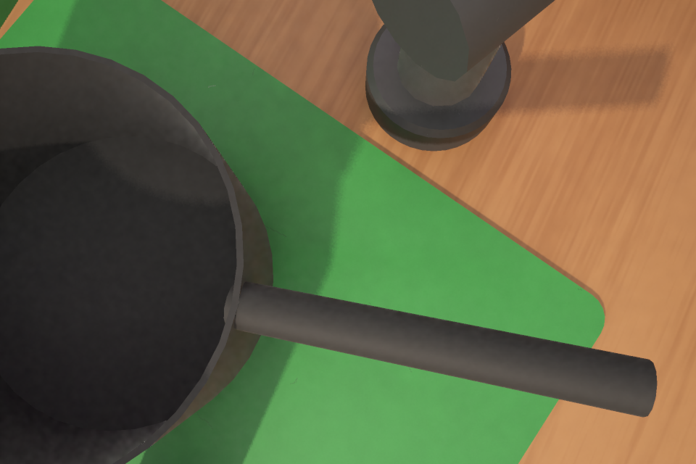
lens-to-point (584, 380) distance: 20cm
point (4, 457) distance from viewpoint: 27cm
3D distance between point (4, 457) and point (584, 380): 27cm
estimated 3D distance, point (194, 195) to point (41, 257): 11cm
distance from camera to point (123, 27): 37cm
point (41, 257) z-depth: 35cm
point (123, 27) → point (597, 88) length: 33cm
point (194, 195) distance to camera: 35cm
